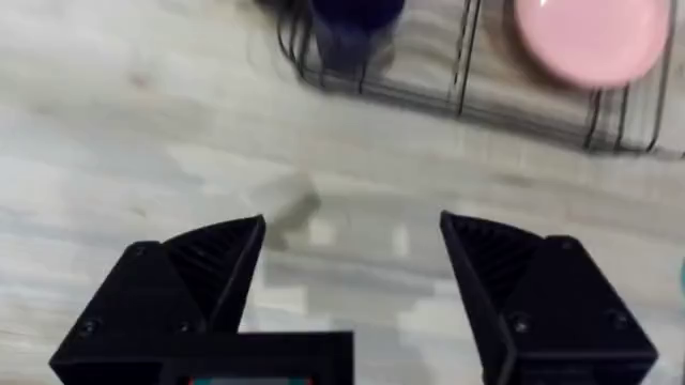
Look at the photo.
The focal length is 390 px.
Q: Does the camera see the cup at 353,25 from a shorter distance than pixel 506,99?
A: Yes.
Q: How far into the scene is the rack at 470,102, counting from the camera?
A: Roughly 435 millimetres from the viewpoint.
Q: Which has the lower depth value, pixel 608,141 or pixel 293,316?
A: Pretty sure it's pixel 293,316.
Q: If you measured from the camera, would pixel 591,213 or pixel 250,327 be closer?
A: Pixel 250,327 is nearer the lens.
